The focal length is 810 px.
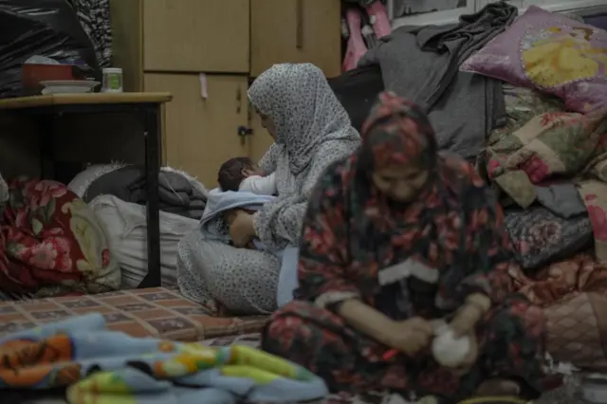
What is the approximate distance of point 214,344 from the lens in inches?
81.1

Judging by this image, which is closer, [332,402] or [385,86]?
[332,402]

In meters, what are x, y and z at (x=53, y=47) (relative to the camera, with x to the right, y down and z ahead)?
(-0.96, -0.59, 3.10)

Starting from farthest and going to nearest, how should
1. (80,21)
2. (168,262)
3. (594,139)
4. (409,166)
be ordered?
(80,21) → (168,262) → (594,139) → (409,166)

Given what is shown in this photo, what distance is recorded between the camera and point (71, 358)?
5.31 ft

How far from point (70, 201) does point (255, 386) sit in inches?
59.0

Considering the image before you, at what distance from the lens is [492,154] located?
7.62 feet

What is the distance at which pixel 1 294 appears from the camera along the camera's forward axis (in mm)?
2666

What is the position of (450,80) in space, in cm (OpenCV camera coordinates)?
(49, -40, 265)

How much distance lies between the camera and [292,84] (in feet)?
7.22

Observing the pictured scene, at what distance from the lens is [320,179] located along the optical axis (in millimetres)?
1563

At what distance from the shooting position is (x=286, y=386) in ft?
4.76

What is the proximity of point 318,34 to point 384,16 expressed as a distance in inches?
12.6

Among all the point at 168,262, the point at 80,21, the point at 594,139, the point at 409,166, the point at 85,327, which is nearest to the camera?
the point at 409,166

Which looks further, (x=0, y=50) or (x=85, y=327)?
(x=0, y=50)

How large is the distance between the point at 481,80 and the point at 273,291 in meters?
0.99

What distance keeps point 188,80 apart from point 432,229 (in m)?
2.18

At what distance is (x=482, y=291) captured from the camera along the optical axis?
1.43 meters

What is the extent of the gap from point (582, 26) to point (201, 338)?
5.07 feet

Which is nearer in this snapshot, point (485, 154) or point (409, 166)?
point (409, 166)

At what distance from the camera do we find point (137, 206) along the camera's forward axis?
2.76m

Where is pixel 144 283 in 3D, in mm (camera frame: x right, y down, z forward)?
(-539, 275, 2734)

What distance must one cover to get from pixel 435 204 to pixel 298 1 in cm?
248
